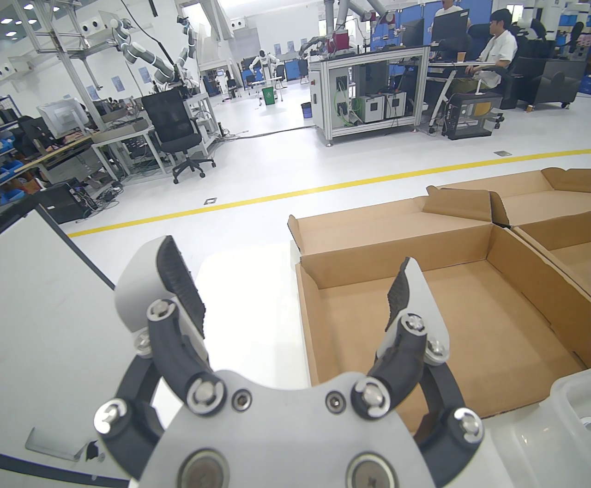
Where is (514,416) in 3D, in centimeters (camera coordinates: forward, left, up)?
(19.8, -23.3, -17.4)

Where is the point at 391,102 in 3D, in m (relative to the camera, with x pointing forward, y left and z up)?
(2.663, -1.298, 1.797)

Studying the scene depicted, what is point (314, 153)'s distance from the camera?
2.79 meters

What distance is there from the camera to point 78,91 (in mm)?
2765

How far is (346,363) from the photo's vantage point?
10.78 inches

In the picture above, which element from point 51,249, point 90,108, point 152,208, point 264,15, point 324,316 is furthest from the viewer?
point 264,15

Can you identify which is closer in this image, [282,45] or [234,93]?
[282,45]

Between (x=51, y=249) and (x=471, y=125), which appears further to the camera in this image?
(x=471, y=125)

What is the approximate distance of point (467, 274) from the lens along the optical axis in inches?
13.40

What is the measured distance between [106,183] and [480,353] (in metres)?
4.31

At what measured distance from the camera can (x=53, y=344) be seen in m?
0.36

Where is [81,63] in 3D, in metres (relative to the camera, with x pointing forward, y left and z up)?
(3.202, 3.335, 2.980)

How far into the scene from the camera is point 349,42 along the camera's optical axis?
2495mm

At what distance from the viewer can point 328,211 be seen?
1.80m

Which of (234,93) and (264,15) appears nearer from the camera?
(264,15)

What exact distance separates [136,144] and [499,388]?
4388 mm

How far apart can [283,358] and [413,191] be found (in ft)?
6.37

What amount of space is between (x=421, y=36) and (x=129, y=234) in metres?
4.04

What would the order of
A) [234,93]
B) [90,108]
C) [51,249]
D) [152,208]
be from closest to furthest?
[51,249] < [152,208] < [90,108] < [234,93]

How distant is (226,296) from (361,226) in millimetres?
296

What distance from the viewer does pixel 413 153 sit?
2341mm

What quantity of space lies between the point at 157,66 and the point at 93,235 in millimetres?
2276

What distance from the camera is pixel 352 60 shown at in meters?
2.35
